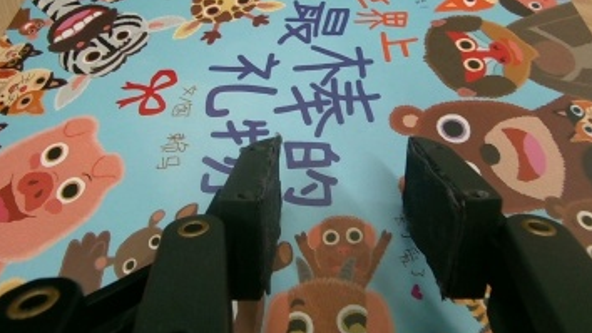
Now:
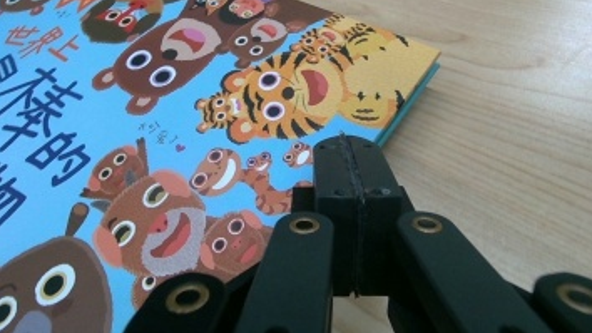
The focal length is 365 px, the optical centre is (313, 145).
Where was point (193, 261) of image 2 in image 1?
hidden
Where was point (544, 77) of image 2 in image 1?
out of view
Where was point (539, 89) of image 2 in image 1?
out of view
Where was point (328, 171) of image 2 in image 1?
on the gripper
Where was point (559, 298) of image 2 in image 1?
on the gripper
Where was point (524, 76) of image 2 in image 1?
out of view
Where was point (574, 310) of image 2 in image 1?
on the gripper
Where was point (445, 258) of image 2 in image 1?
on the gripper
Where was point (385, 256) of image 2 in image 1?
on the gripper
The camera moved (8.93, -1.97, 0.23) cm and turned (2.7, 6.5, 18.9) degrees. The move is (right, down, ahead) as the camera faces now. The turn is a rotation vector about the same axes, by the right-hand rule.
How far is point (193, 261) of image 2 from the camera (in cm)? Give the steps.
Match in image 1: hidden, so can't triangulate
Depth ~ 9.8 cm
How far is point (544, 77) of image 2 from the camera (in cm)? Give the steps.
Match in image 1: out of view, so can't triangulate
Depth ~ 14.7 cm
